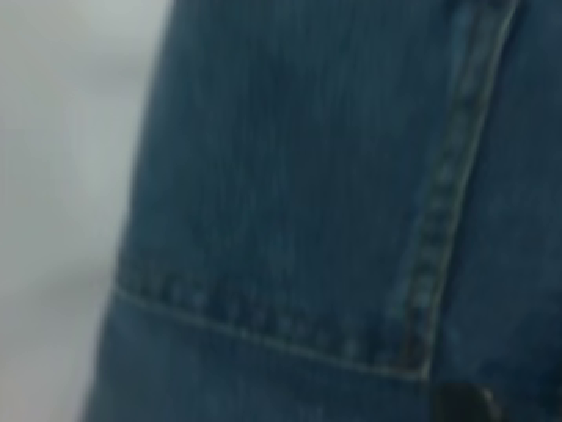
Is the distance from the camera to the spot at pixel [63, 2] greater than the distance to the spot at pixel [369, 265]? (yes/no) yes
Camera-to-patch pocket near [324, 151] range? approx. 0.291 metres
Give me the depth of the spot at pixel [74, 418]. approx. 0.306 metres
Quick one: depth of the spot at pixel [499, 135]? approx. 0.282 metres
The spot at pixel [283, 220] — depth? approx. 0.292 metres
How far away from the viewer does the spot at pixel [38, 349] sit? approx. 0.313 metres
